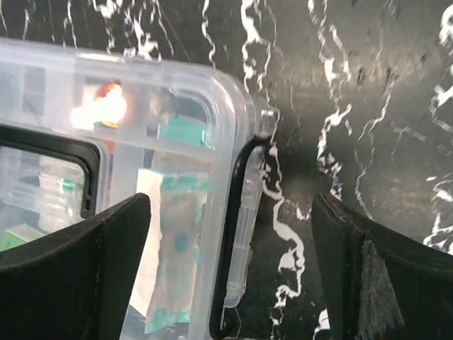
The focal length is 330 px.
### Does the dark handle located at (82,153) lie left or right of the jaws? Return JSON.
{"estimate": "left"}

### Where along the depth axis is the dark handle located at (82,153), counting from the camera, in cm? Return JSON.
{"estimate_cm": 16.9}

